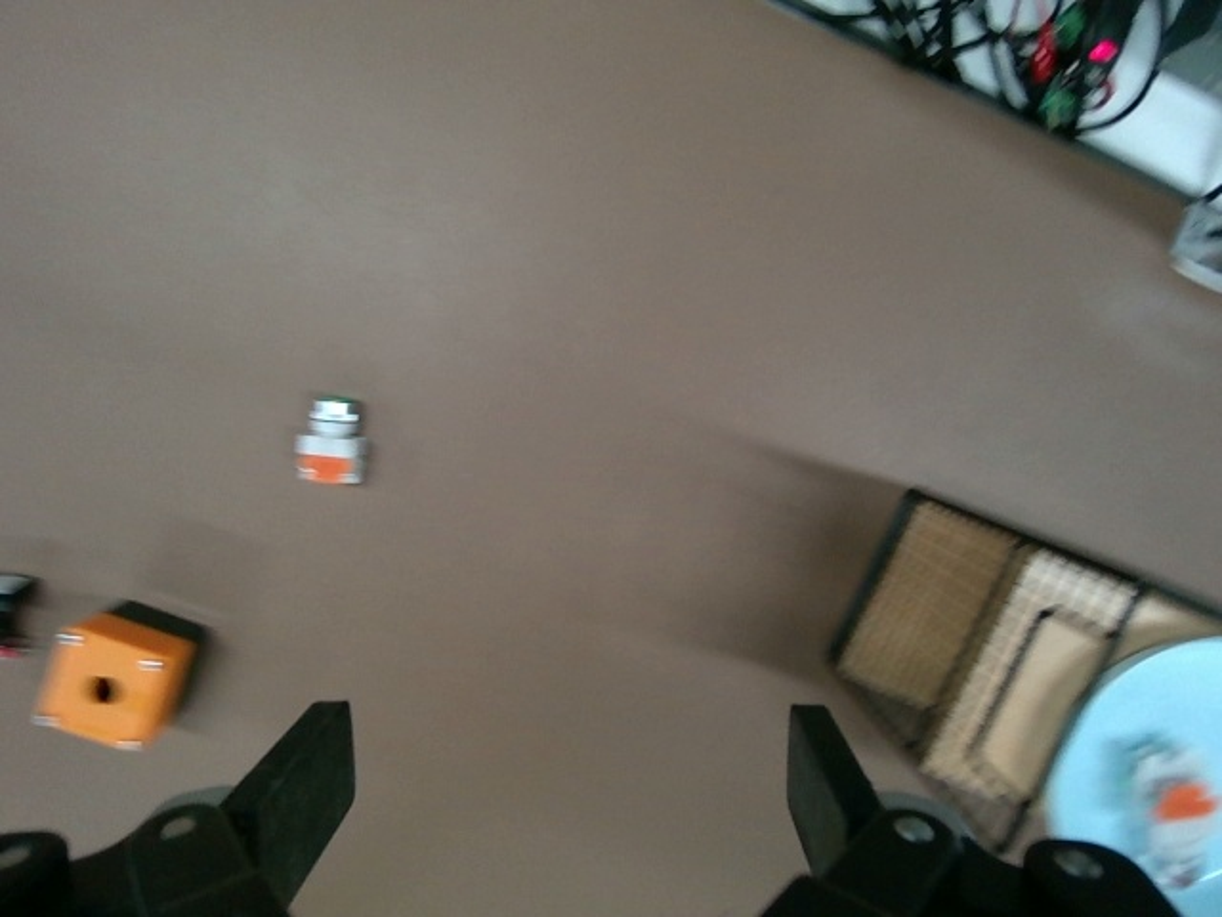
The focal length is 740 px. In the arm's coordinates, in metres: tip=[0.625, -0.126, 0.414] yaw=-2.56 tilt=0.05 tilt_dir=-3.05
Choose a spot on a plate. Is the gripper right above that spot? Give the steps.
Plate: at (1127, 755)
Where the gripper would land: (581, 487)
Error right in the image ~ 0.329 m
Error up in the image ~ -0.150 m
Image right, in the arm's axes = (cos(yaw), sin(yaw)) = (cos(-2.56), sin(-2.56)) = (-0.836, -0.549)
Image up, in the arm's axes = (-sin(yaw), cos(yaw)) = (0.549, -0.836)
Move = error right * image right + error up * image up = 0.329 * (-0.836, -0.549) + (-0.150) * (0.549, -0.836) = (-0.357, -0.055) m
Goal = tip + move = (0.625, -0.126) + (-0.357, -0.055) = (0.268, -0.181) m
Length of the move = sqrt((-0.357)**2 + (-0.055)**2) = 0.361 m
Lined up (within 0.02 m)? 0.361 >= 0.02, so no
